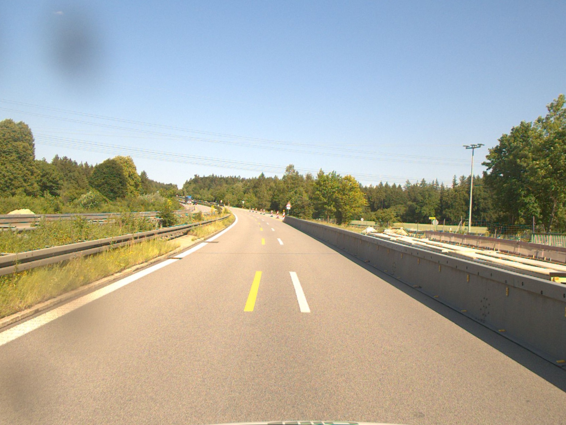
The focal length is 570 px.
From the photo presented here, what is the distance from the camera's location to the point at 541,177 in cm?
5164

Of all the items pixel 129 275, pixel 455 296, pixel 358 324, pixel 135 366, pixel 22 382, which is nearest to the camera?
pixel 22 382

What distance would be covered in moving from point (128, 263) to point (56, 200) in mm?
42346

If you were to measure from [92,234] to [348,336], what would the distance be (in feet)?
29.2

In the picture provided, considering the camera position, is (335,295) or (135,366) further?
(335,295)

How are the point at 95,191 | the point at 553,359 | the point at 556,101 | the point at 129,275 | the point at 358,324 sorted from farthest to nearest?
the point at 95,191, the point at 556,101, the point at 129,275, the point at 358,324, the point at 553,359

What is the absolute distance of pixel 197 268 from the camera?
604 inches

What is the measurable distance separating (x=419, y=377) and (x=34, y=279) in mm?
6614

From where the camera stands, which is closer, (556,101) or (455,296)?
(455,296)

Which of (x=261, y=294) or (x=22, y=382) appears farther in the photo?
(x=261, y=294)

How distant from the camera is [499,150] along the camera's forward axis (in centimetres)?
6867

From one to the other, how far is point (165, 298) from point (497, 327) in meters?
5.48

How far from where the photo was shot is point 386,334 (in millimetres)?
7173

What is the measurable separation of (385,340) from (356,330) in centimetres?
57

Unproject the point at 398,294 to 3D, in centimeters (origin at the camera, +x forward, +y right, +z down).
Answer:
(1068, 215, 146)

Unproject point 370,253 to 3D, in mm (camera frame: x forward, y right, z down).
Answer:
(17664, 2710, 1204)

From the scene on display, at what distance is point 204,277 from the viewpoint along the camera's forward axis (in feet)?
43.4

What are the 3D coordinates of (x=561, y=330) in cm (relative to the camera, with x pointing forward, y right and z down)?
(607, 296, 119)

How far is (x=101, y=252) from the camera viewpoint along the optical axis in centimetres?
1431

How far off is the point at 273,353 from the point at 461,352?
6.77ft

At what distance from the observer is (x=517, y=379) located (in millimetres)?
5260

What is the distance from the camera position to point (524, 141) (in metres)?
68.1

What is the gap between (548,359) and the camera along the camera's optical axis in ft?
19.7
